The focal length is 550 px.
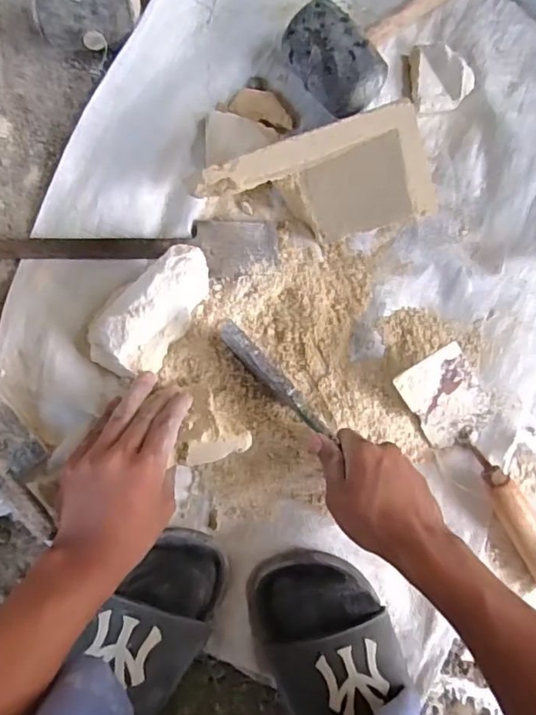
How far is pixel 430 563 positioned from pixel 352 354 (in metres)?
0.212

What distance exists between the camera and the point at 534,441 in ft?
1.814

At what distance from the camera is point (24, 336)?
513 mm

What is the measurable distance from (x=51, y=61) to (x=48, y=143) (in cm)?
8.3

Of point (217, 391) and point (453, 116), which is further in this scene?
point (453, 116)

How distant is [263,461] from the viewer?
530 mm

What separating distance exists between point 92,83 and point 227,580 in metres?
0.497

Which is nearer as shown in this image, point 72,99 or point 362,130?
point 362,130

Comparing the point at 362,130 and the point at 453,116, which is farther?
the point at 453,116

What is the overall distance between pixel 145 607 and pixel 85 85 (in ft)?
1.613

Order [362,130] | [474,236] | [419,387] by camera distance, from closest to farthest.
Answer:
[362,130]
[419,387]
[474,236]

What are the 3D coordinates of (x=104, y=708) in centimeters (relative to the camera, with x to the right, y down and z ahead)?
(-10.5, 22.6, 35.7)

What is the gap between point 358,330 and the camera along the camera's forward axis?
21.52 inches

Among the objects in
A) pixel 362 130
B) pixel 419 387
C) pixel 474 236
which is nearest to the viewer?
pixel 362 130

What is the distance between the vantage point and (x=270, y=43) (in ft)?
1.827

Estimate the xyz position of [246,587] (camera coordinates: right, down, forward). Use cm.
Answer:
(-1.9, 20.9, 50.1)

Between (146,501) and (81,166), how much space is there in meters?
0.323

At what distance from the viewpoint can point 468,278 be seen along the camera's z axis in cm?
55.2

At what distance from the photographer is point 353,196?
506mm

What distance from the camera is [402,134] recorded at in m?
0.471

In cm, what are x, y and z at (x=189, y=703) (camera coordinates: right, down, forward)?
(-6.9, 30.8, 49.2)

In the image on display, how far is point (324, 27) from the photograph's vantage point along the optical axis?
1.632 ft

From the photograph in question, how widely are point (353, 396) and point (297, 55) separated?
13.04 inches
